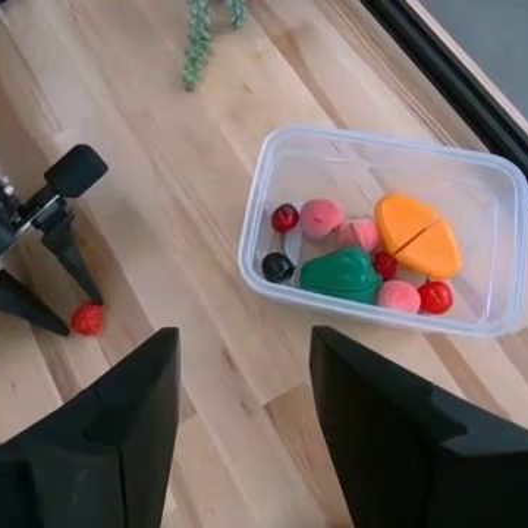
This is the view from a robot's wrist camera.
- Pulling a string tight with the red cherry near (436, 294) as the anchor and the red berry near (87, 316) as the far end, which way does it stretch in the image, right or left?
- left
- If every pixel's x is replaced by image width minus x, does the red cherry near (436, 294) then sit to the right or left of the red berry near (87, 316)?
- left
